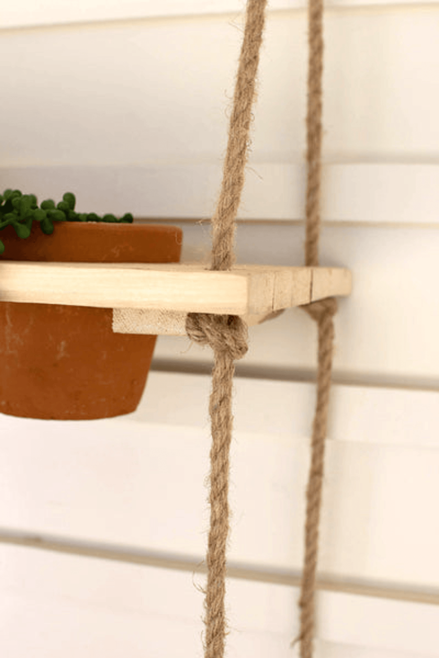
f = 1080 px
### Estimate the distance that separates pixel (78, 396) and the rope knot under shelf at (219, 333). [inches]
4.6

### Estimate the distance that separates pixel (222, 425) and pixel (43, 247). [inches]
5.1

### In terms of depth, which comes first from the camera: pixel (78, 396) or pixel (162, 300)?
pixel (162, 300)

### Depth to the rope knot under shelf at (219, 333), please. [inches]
17.4

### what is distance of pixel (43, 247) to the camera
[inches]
20.0

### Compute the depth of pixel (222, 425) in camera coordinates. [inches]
17.7

